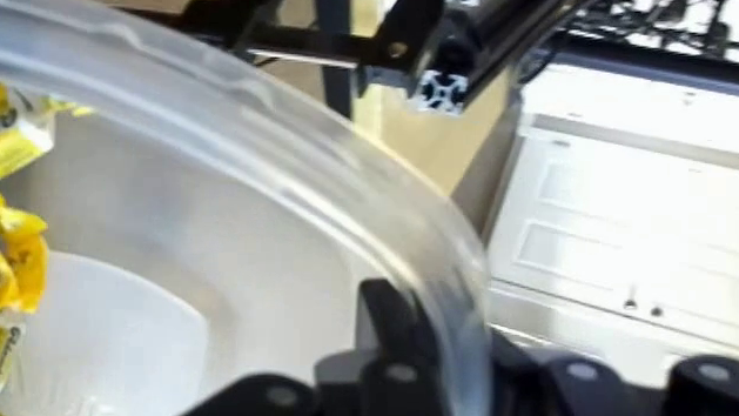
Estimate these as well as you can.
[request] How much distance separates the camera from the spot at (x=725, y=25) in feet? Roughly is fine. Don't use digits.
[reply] eleven feet
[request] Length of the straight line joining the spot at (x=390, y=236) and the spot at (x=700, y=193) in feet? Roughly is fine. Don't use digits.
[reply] fifteen feet
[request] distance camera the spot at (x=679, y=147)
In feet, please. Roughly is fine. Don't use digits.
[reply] fourteen feet
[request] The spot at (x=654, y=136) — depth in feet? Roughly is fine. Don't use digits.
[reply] fourteen feet
